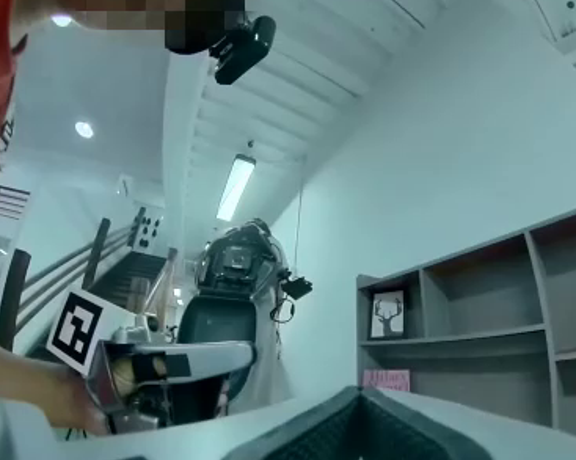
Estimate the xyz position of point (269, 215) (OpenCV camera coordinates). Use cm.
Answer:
(-24.0, -18.0, 311.6)

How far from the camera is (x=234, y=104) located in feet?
7.339

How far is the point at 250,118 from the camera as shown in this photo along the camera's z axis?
7.728 ft

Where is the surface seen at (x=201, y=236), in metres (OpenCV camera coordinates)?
(-1.596, 0.091, 4.511)

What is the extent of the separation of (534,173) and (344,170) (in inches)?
47.49

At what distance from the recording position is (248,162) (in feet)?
7.444

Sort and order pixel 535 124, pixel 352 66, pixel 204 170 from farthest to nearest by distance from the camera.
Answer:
pixel 204 170, pixel 352 66, pixel 535 124

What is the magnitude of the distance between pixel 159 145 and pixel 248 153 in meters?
1.846

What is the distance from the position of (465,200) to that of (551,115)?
40.4cm

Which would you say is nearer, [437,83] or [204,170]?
[437,83]

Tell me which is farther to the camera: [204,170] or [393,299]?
[204,170]

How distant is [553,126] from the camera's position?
1.335ft

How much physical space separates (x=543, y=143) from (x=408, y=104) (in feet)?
2.685

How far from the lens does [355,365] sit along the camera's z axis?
95.1 cm

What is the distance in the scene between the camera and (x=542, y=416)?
226 mm

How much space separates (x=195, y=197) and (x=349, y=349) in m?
3.179

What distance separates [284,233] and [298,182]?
52.0 centimetres

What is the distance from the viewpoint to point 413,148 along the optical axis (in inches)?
39.36

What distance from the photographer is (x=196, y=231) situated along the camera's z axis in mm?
4412

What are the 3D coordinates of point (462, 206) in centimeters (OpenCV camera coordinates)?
(58.3, -10.3, 67.2)

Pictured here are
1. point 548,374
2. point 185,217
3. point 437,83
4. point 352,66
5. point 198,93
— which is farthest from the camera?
point 185,217

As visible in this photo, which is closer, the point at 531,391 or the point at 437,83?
the point at 531,391

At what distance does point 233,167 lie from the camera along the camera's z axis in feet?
7.682
